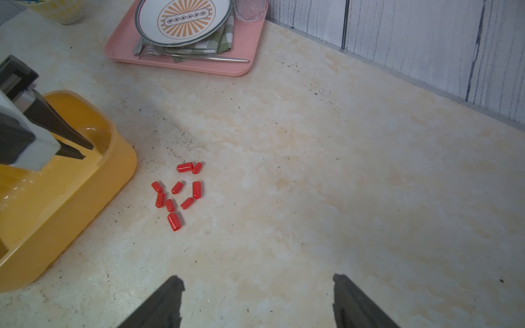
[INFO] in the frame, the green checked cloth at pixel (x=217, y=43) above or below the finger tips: above
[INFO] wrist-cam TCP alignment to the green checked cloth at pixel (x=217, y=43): left by 8.3cm / up by 13.6cm
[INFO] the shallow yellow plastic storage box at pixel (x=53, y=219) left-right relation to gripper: left
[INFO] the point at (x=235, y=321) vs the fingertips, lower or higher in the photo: lower
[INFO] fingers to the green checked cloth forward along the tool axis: 35.3cm
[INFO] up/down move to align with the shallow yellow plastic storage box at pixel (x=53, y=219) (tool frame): down by 4.8cm
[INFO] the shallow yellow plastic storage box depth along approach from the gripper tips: 9.9cm
